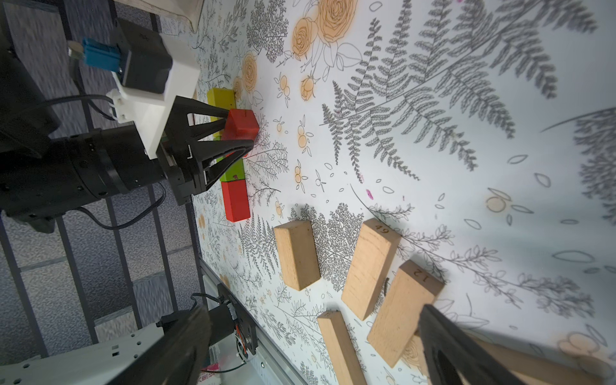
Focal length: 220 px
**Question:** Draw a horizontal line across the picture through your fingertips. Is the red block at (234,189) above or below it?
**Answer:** above

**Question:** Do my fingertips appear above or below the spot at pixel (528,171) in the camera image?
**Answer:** below

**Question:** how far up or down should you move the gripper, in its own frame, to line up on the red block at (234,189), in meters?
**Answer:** down: 0.050 meters

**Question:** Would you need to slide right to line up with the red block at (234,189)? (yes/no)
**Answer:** no

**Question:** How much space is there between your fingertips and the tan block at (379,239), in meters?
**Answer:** 0.073 meters

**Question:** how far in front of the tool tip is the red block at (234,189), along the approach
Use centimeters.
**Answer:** 22.7 centimeters

